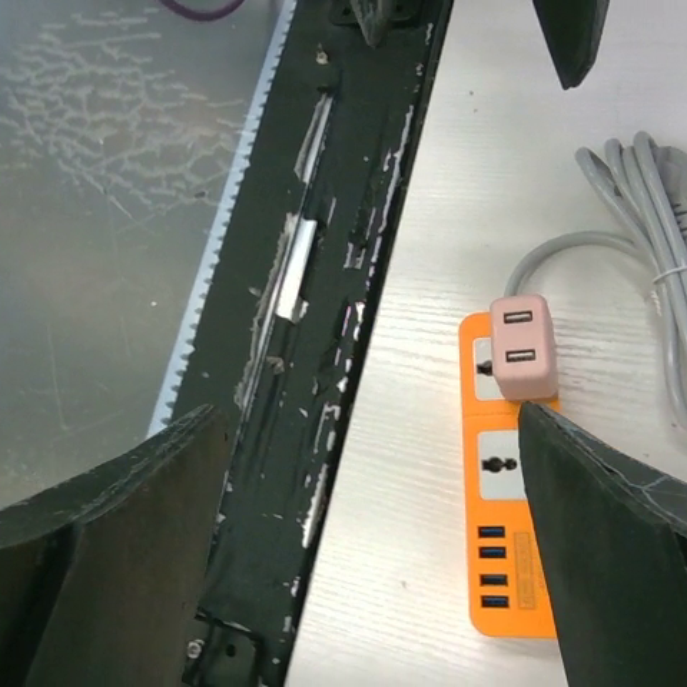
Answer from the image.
**How far must the fingertips go to be at the plug @ 520,318 (centimeters)?**
14.5 centimeters

**Tell the distance of the fingers tips to the white strip @ 183,347. I need it in centimeters.**
29.1 centimeters

**Are my fingertips within 7.8 centimeters of the socket strip @ 507,587? (Y/N)**
N

